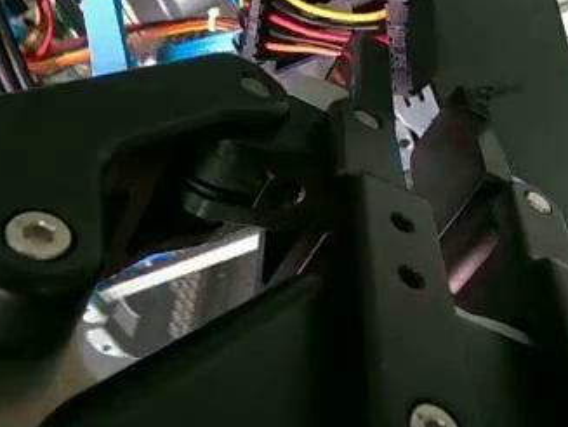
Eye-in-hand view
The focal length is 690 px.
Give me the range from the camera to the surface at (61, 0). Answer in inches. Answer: About 13.1 inches.
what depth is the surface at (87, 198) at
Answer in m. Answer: The camera is 0.077 meters from the surface at (87, 198).
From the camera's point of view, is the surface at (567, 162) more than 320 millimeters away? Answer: no
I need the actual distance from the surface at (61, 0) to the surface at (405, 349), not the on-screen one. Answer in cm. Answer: They're about 31.0 centimeters apart.
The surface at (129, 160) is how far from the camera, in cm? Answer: 8.9 centimeters from the camera.
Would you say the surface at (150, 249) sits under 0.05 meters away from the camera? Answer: no
